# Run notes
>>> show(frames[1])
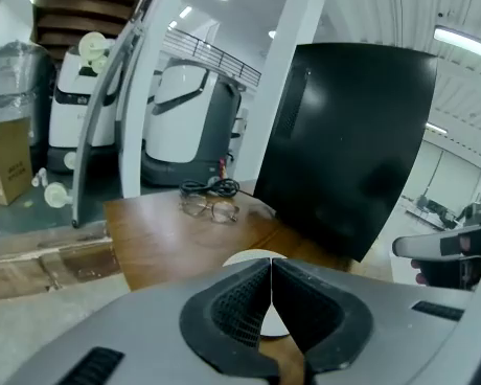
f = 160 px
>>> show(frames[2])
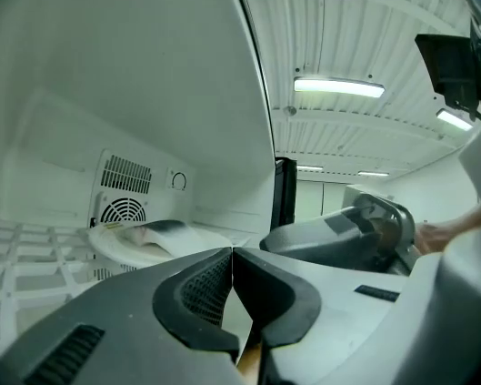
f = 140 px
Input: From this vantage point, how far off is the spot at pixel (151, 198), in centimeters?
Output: Around 23.5 centimetres.
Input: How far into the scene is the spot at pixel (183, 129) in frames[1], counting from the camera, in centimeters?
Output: Around 121.7 centimetres.
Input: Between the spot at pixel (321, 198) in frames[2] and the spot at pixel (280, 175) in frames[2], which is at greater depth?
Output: The spot at pixel (321, 198) in frames[2].
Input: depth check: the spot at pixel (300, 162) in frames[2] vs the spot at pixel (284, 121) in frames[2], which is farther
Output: The spot at pixel (300, 162) in frames[2].
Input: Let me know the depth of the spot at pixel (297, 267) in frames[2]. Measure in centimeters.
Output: Around 7.1 centimetres.
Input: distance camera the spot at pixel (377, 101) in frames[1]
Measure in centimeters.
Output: Around 21.6 centimetres.
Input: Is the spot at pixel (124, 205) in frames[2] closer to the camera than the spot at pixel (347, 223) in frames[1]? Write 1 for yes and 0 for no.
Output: 1
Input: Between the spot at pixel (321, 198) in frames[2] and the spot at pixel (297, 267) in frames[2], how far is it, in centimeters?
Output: Around 509.1 centimetres.
